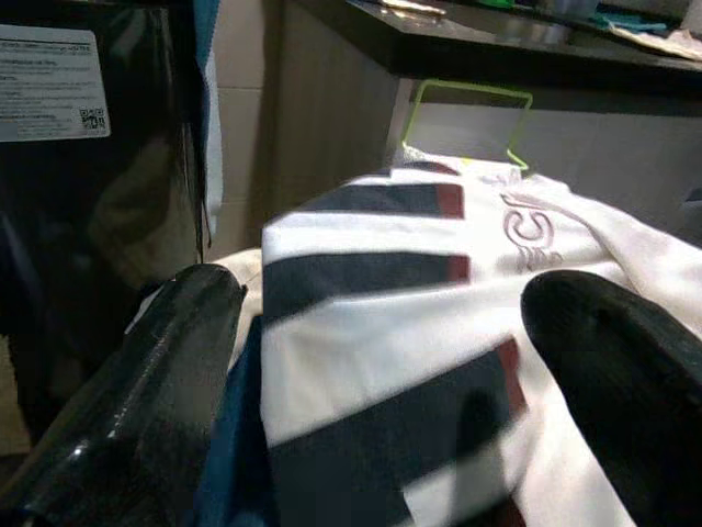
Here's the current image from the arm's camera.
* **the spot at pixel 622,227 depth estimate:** 0.186 meters
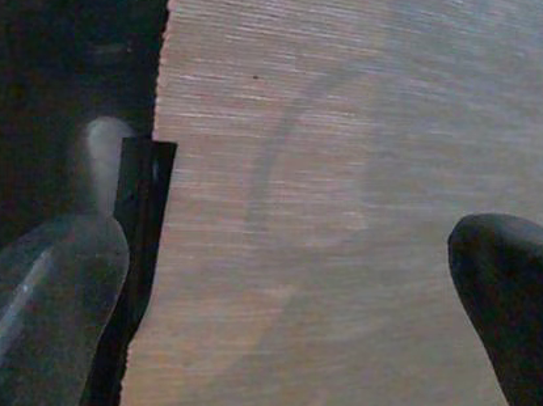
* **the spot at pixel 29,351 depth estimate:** 0.065 meters
